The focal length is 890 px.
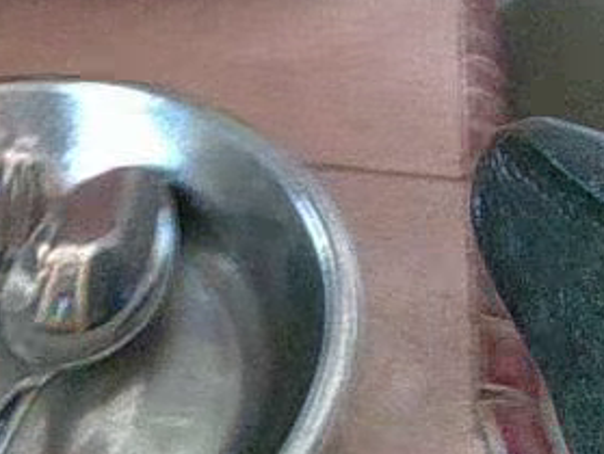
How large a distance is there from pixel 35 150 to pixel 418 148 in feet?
0.377

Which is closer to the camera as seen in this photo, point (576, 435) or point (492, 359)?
point (576, 435)

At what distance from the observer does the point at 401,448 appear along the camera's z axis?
7.61 inches

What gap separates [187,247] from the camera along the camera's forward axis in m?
0.223

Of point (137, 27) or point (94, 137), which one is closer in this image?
point (94, 137)

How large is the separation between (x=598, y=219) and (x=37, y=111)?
18.0cm

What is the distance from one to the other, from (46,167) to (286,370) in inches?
3.55

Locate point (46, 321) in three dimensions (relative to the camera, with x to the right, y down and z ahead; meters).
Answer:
(-0.059, 0.022, 0.201)

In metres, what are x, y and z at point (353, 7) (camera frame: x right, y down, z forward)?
(0.020, -0.085, 0.337)

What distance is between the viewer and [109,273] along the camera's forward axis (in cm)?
21.0

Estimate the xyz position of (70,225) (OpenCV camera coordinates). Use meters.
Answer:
(-0.059, 0.000, 0.219)

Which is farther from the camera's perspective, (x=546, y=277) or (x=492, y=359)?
(x=492, y=359)

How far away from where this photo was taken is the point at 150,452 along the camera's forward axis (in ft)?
0.619

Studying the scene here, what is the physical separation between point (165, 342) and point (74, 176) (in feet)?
0.177

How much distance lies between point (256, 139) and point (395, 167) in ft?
0.187

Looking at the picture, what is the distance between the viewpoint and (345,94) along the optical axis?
293 mm

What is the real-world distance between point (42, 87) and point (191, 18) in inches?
4.24

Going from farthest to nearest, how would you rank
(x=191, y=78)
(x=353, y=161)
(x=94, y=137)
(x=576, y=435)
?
(x=191, y=78), (x=353, y=161), (x=94, y=137), (x=576, y=435)

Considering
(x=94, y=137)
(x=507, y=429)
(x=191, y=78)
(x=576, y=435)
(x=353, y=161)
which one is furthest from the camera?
(x=191, y=78)

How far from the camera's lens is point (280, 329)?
0.197 m

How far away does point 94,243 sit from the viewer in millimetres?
215

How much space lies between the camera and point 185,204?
228 mm

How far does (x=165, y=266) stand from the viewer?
0.216 meters
